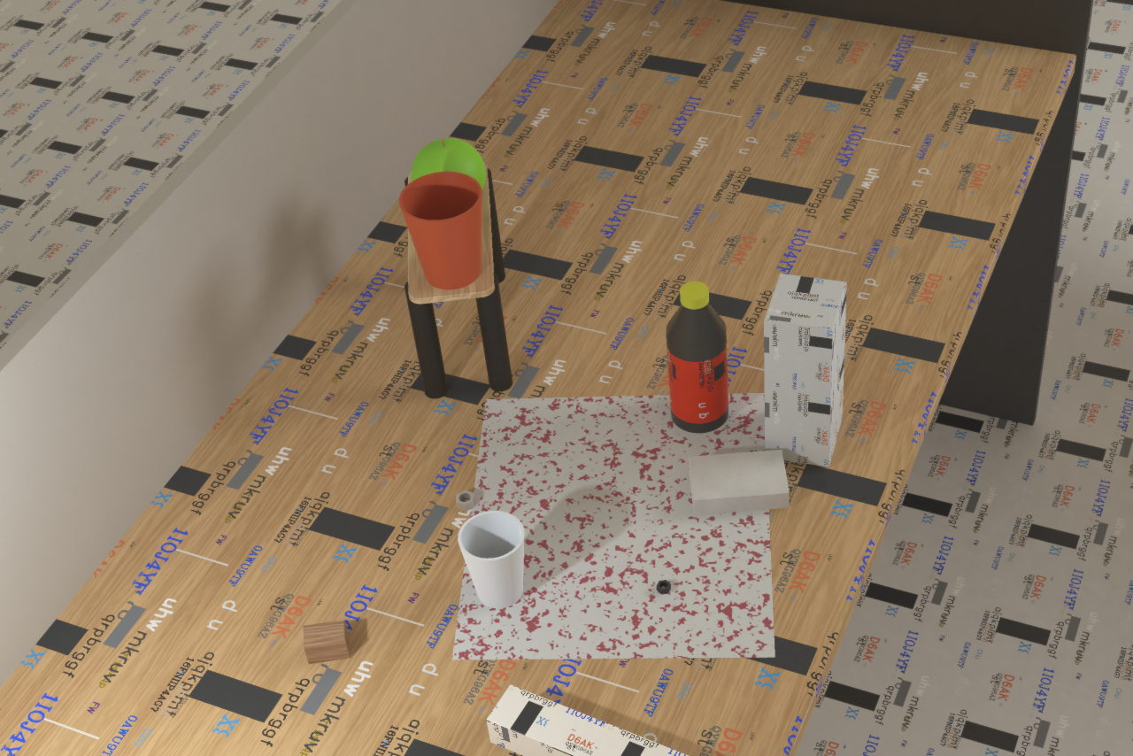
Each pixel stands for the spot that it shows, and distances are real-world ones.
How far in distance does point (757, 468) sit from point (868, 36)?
0.889m

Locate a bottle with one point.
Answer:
[697, 362]

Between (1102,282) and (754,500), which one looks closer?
(754,500)

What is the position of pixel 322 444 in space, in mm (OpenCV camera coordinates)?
(-273, 75, 1933)

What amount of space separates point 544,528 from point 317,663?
0.277 metres

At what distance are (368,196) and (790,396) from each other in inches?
26.52

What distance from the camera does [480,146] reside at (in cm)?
233.3

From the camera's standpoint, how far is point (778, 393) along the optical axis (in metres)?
1.789

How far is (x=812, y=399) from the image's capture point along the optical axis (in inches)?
70.10

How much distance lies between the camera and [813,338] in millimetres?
1724

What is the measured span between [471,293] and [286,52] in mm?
2212

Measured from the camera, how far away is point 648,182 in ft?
7.351

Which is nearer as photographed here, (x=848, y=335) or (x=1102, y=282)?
(x=848, y=335)

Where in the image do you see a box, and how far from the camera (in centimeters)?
(738, 482), 180.4 centimeters

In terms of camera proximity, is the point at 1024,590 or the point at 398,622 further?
the point at 1024,590

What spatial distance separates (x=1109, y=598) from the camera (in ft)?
8.445

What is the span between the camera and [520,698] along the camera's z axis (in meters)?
1.607

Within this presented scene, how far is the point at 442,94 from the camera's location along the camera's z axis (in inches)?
90.93

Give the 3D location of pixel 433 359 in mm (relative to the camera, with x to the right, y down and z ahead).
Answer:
(-149, -20, 1933)
